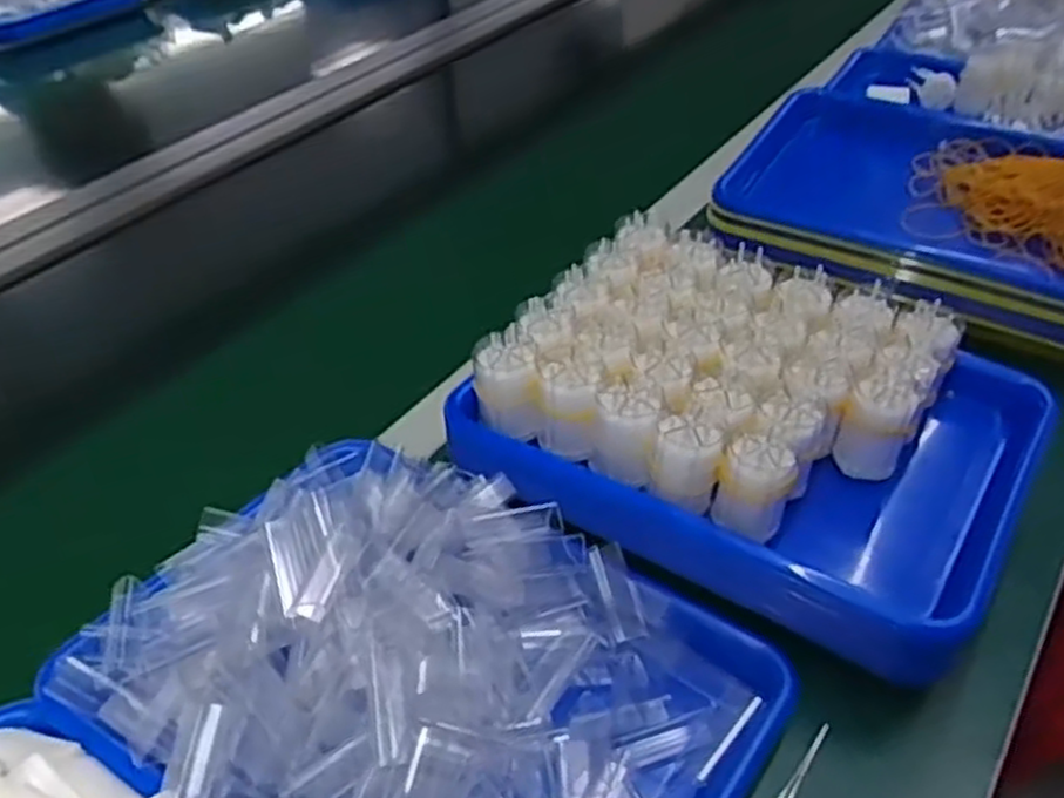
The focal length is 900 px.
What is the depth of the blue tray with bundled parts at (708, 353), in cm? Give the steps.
Edges: (482, 341), (994, 594)
Physical size ≈ 35.6 cm
Size in pixels = √((994 − 482)² + (594 − 341)²) = 571 px
Depth = focal length × physical size ÷ size in pixels = 900 × 35.6 ÷ 571 = 56.1 cm
